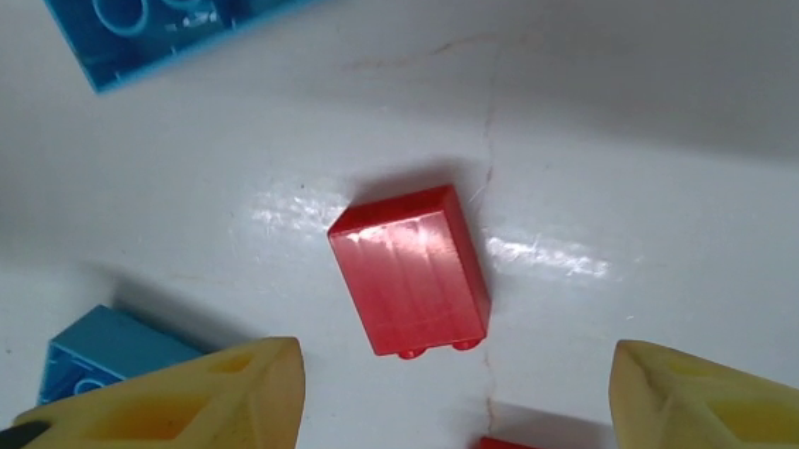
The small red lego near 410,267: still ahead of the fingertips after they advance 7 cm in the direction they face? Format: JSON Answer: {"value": false}
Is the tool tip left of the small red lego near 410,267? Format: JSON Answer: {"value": false}
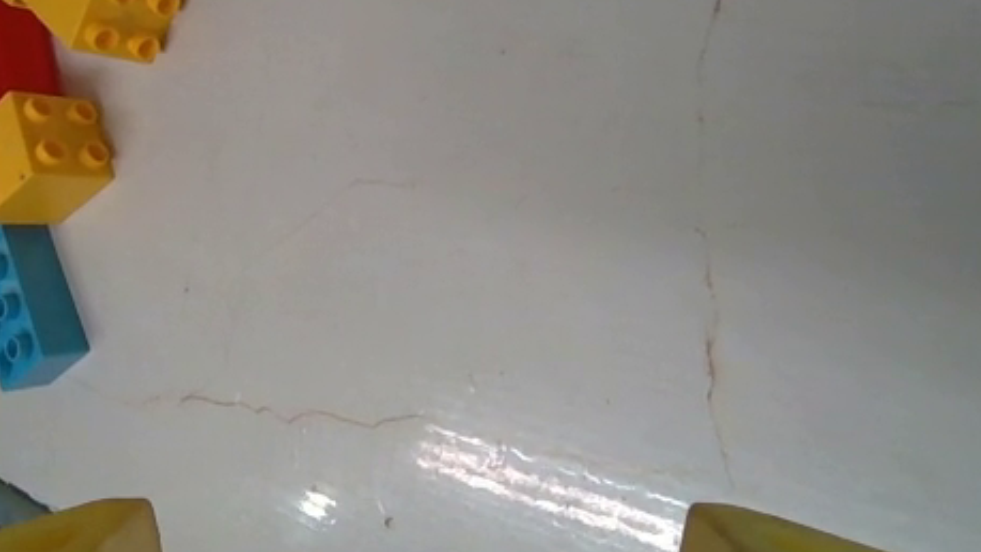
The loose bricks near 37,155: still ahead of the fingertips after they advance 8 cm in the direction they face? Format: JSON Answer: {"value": true}
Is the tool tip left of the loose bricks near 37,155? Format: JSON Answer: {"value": false}
